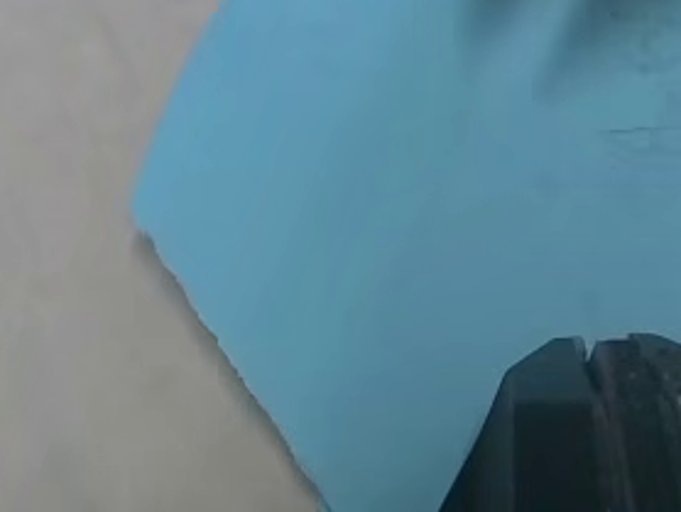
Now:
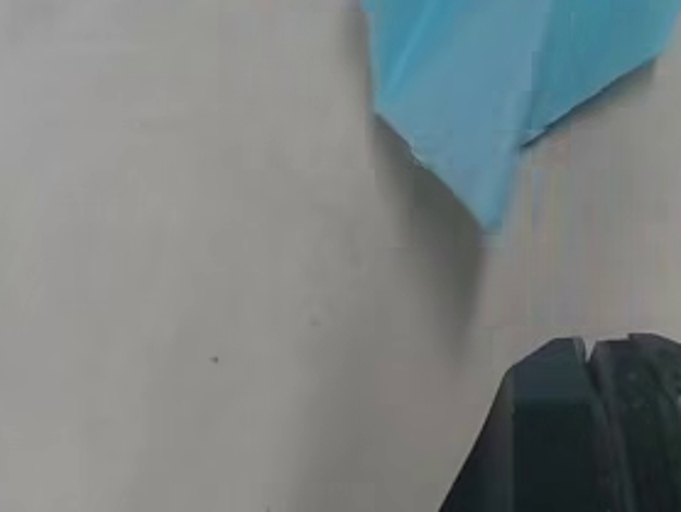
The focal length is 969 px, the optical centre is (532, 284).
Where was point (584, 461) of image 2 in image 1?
on the gripper
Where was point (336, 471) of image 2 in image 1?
out of view
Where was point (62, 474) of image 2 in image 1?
out of view
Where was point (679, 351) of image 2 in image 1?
on the gripper
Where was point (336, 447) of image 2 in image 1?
out of view
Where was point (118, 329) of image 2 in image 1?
out of view
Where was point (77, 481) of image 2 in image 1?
out of view
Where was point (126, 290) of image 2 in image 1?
out of view
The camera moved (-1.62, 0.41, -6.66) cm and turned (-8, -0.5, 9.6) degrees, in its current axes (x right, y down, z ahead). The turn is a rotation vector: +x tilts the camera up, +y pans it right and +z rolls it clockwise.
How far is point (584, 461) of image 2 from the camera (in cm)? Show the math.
In image 1: it moves with the camera, so can't triangulate
Depth by eye ≈ 6.7 cm
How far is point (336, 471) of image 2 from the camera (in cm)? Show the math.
In image 1: out of view, so can't triangulate
Depth by eye ≈ 15.9 cm
